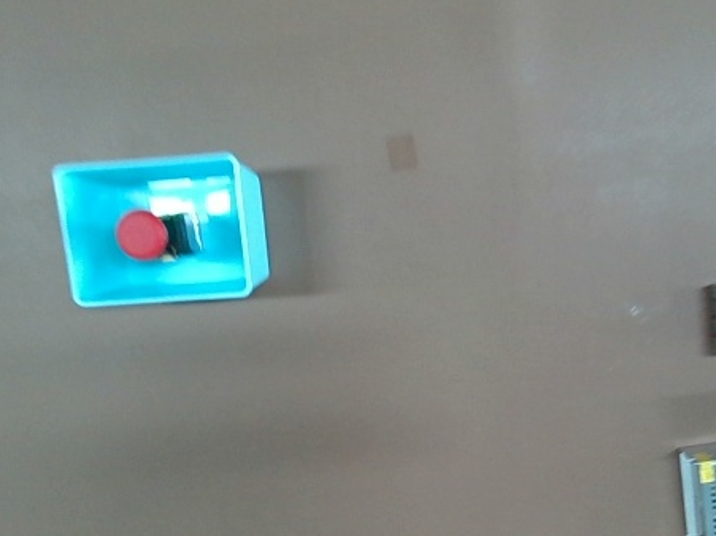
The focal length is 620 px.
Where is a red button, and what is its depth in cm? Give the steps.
Position in the image: (142, 232)
Edge pixels: (116, 235), (167, 235)
Span in the image = 167 - 116 = 51 px
Physical span ~ 3.8 cm
Depth = focal length * physical span / span in the image = 620 * 3.8 / 51 = 46.2 cm
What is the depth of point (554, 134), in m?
0.52
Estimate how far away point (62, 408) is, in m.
0.57
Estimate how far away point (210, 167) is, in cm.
48.3
